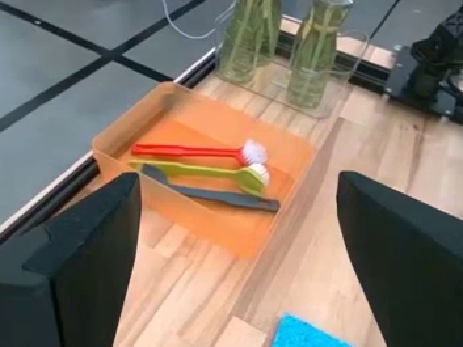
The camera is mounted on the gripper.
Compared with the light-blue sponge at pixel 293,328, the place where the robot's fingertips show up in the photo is higher.
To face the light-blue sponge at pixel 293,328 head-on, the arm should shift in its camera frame down.
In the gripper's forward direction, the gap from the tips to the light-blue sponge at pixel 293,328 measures 10 inches.
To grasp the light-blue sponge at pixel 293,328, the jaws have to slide right.
